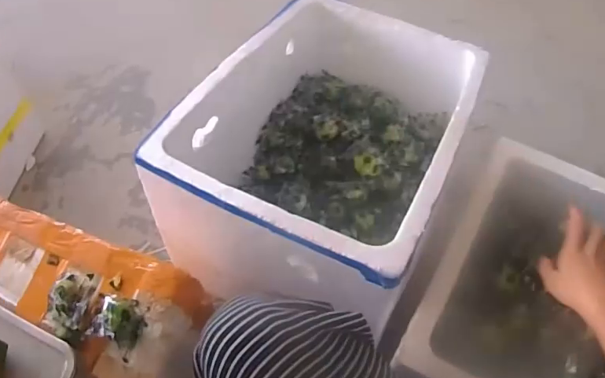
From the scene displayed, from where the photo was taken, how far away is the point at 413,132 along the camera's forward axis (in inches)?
34.25

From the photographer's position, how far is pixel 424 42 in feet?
2.57

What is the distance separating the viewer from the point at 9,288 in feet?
1.81

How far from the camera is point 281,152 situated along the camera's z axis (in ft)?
2.87

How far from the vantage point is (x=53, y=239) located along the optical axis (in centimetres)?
59.7

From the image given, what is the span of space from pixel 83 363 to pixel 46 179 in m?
0.63

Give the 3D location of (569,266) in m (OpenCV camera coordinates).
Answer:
(0.311, 0.099, 0.503)

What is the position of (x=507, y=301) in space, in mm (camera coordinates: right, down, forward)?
(271, 157, 598)

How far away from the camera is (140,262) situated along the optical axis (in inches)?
23.13

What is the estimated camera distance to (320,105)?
2.937ft

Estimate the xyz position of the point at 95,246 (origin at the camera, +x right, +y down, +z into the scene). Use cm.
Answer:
(-27.7, 7.9, 59.8)

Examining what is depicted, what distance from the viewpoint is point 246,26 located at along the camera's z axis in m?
1.37

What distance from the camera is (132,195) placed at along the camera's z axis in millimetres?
964
